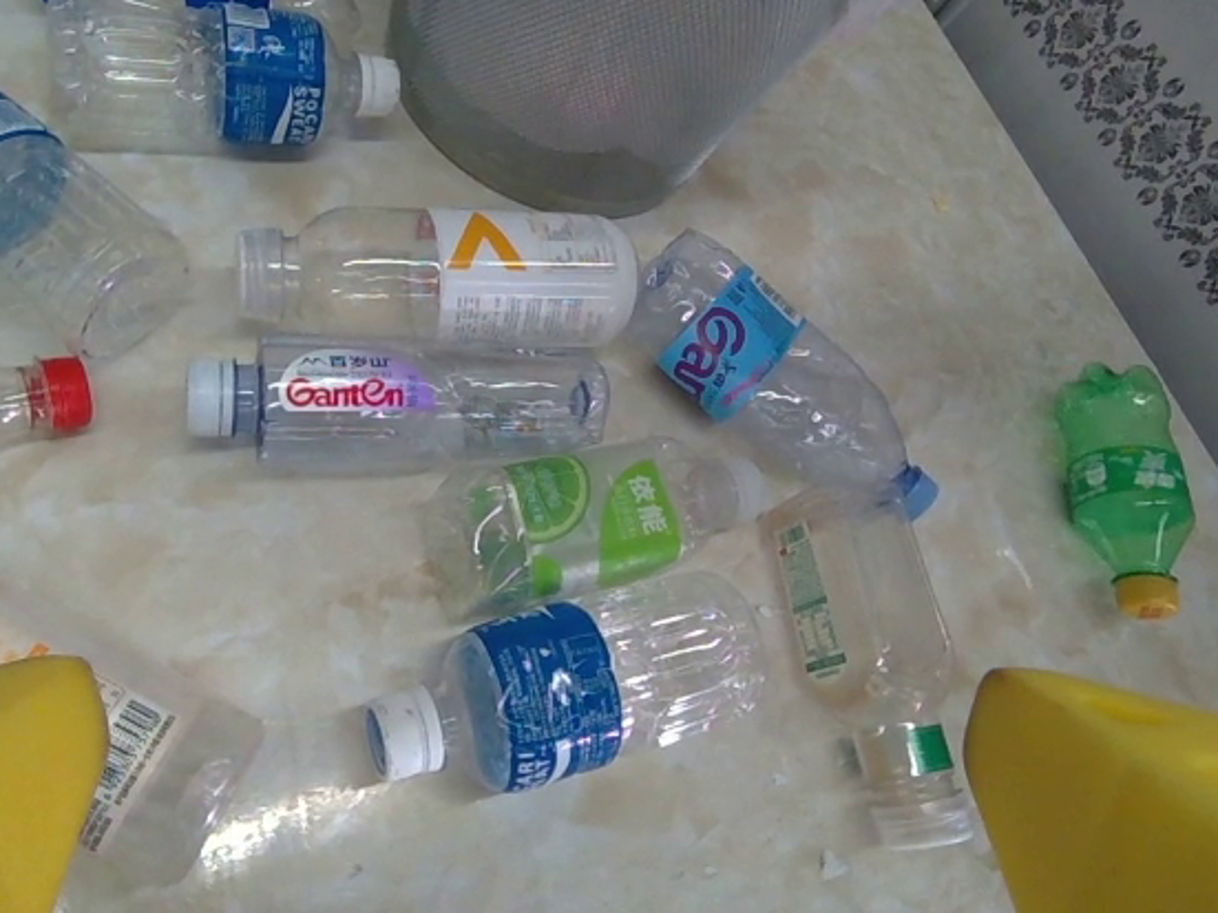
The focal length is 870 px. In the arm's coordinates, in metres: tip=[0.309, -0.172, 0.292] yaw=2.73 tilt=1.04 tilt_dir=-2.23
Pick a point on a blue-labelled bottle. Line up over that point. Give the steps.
Blue-labelled bottle: pixel (555, 690)
Going straight down, the gripper lands at: (244, 837)
Offset right in the image ~ 0.097 m
Offset up in the image ~ 0.048 m
Image right, in the arm's axes = (cos(yaw), sin(yaw)) = (cos(2.73), sin(2.73)) = (-0.916, 0.400)
Image up, in the arm's axes = (-sin(yaw), cos(yaw)) = (-0.400, -0.916)
Move = offset right * image right + offset up * image up = 0.097 * (-0.916, 0.400) + 0.048 * (-0.400, -0.916) = (-0.108, -0.005) m
New position = tip + move = (0.309, -0.172) + (-0.108, -0.005) = (0.201, -0.177) m
Distance to move = sqrt((-0.108)**2 + (-0.005)**2) = 0.108 m
Lined up before the move (within 0.02 m)? 0.108 >= 0.02, so no
